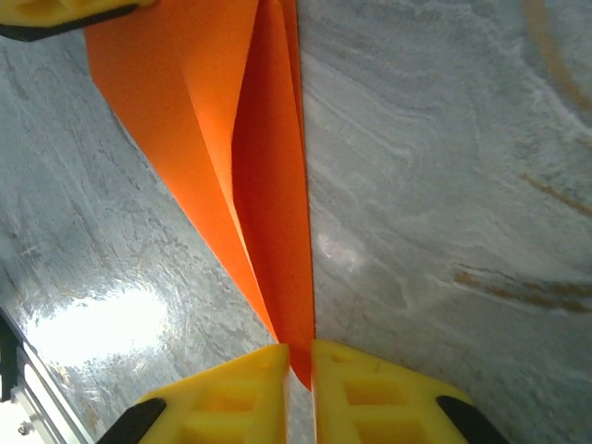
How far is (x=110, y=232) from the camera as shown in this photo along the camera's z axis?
0.500 feet

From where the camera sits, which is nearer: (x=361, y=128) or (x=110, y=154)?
(x=361, y=128)

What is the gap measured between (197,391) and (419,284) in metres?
0.050

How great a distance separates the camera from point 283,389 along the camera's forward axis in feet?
0.248

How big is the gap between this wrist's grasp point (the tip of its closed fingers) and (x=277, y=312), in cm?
1.4

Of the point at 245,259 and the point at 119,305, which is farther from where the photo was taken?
the point at 119,305

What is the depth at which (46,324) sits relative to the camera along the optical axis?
0.220 metres

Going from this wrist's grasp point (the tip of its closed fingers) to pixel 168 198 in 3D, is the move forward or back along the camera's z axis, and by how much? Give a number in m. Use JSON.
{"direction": "forward", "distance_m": 0.031}

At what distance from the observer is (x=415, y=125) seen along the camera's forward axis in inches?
2.84

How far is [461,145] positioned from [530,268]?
26 mm

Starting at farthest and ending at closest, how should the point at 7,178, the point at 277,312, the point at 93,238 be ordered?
the point at 7,178 > the point at 93,238 > the point at 277,312

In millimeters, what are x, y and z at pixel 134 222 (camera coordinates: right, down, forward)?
(-63, 0, 140)

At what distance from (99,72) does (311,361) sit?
0.423ft

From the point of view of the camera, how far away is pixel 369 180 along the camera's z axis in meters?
0.080

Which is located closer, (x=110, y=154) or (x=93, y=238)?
(x=110, y=154)

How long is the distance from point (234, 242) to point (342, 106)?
5.0cm

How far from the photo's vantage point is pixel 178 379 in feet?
0.462

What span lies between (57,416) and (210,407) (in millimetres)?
239

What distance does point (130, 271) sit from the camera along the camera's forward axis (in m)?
0.148

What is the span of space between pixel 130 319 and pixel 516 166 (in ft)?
0.502

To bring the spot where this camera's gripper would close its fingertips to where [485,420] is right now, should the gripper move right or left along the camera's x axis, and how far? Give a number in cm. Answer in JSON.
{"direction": "right", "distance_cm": 2.9}

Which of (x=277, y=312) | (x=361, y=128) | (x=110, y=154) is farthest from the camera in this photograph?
(x=110, y=154)

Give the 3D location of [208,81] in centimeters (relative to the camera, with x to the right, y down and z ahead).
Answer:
(-2.4, -3.9, 9.9)

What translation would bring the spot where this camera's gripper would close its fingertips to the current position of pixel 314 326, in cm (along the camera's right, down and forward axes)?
(0.4, -0.8, 0.3)

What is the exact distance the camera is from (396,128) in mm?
74

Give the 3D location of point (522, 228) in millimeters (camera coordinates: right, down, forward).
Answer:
(40, 1, 64)

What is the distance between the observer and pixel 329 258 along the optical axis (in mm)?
90
